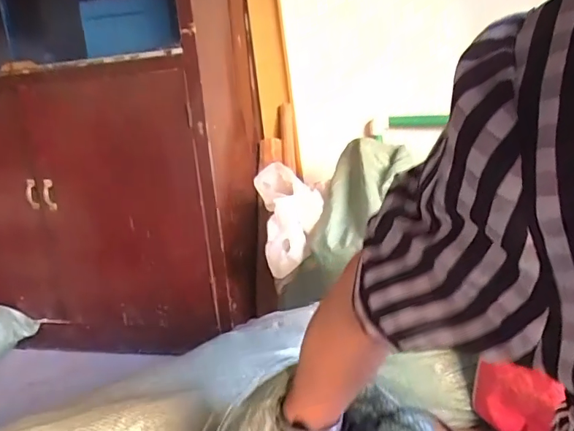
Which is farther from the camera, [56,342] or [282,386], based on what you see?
[56,342]

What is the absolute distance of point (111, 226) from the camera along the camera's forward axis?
1.519 metres

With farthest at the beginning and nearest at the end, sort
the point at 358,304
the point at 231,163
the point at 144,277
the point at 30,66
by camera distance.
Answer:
the point at 231,163
the point at 144,277
the point at 30,66
the point at 358,304

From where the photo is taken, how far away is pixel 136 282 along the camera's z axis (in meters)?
1.284

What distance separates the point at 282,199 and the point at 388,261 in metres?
0.786

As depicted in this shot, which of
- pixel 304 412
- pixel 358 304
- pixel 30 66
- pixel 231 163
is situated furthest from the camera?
pixel 231 163

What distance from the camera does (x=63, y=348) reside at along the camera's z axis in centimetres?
142.8

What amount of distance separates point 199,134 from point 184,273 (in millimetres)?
365

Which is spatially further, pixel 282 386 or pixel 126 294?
pixel 126 294

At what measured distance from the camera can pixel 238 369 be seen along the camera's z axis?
0.670 metres

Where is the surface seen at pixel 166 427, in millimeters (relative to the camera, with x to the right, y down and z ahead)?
(-141, 247, 541)

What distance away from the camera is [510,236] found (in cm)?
19.4

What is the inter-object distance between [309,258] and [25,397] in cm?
82.6

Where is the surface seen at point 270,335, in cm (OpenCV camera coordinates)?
(-2.6, 19.4, 74.7)

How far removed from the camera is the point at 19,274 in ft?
4.737

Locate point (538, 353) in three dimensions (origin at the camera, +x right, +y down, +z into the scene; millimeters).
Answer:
(119, 66, 220)

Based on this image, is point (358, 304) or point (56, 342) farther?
point (56, 342)

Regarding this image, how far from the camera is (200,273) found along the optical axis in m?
1.227

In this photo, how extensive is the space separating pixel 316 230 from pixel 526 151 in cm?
85.1

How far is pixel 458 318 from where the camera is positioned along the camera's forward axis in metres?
0.267

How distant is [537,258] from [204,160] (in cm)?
112.8

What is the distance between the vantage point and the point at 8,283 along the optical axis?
4.637 feet

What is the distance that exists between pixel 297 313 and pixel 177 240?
1.656ft
